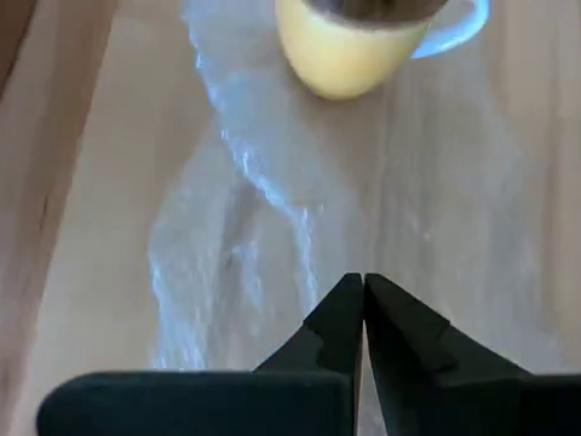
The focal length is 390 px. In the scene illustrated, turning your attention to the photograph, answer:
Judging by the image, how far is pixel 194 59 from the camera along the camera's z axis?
26.3 centimetres

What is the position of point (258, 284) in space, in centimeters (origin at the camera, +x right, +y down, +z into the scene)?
(-1.9, 4.0, 24.1)

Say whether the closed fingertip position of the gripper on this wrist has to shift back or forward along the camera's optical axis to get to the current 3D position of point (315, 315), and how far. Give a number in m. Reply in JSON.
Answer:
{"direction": "back", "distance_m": 0.031}

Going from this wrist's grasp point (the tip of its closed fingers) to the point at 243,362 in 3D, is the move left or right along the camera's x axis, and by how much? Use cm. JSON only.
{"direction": "left", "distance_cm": 4.7}

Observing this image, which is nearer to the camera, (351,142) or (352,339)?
(352,339)

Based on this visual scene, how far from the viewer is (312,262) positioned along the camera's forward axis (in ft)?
0.806

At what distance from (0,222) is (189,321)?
0.393 feet

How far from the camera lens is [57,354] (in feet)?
0.742

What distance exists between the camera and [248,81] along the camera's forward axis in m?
0.264

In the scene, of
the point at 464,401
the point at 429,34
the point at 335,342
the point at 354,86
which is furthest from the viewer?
the point at 429,34

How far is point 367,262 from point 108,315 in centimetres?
15.6

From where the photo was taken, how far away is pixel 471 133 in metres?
0.270

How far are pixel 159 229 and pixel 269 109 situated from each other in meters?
0.103

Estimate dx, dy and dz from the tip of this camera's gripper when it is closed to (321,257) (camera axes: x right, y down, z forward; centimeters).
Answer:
(-0.1, 0.5, 13.9)

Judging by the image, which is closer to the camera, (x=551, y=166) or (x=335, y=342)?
(x=335, y=342)

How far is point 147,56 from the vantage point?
26.1 cm

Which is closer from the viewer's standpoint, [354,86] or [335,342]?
[335,342]

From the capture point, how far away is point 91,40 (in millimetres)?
260

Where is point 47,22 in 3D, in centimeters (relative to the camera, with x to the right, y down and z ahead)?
(-15.1, -12.2, 26.0)

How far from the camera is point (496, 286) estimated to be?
251mm

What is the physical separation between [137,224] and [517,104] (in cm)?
27.7

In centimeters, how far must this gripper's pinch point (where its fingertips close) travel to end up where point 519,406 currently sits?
7.4

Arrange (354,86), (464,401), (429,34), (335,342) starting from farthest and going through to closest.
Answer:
1. (429,34)
2. (354,86)
3. (335,342)
4. (464,401)

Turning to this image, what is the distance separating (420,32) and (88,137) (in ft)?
0.655

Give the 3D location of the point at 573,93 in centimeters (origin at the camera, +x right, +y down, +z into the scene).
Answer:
(21.9, -9.7, 28.3)

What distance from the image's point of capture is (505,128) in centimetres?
27.3

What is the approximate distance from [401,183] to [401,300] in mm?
187
